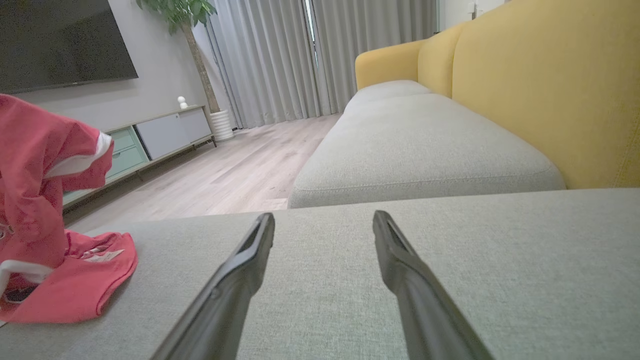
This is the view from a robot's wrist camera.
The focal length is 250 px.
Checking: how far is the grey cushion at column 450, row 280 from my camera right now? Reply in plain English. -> I'd estimate 0.2 m.
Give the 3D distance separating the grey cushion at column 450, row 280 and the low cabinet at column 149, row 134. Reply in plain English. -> Straight line: 2.6 m.
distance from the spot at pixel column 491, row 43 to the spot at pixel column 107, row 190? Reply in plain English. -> Estimated: 2.8 m.
